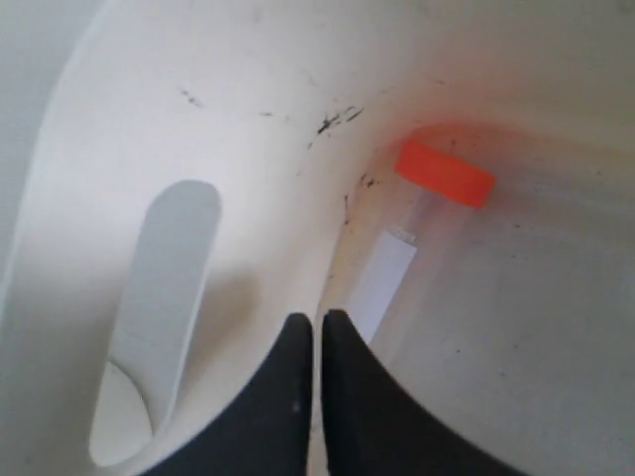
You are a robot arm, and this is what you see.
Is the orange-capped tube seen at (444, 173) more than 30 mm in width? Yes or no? no
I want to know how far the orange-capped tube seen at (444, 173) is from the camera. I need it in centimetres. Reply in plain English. The estimated depth of the orange-capped tube seen at (444, 173) from the camera is 17.4 cm.
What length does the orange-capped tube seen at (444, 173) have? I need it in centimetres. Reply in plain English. The longest side of the orange-capped tube seen at (444, 173) is approximately 3.7 cm.
